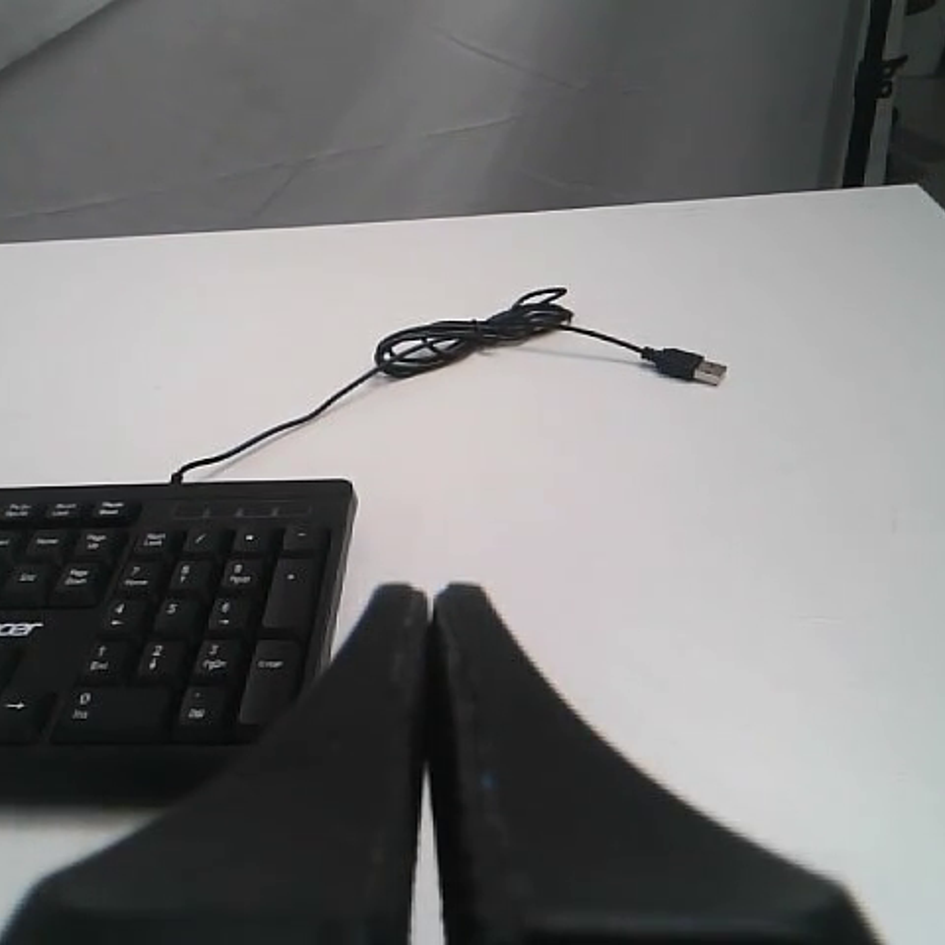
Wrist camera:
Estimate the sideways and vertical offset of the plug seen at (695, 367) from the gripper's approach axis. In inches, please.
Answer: right 5.5, down 2.5
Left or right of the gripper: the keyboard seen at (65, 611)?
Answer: left
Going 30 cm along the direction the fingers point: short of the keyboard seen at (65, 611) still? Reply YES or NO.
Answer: NO
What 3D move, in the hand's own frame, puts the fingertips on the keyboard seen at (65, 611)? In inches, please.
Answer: left 4.9, down 4.3, forward 8.1
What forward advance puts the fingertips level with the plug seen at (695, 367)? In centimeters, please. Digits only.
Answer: 35.7
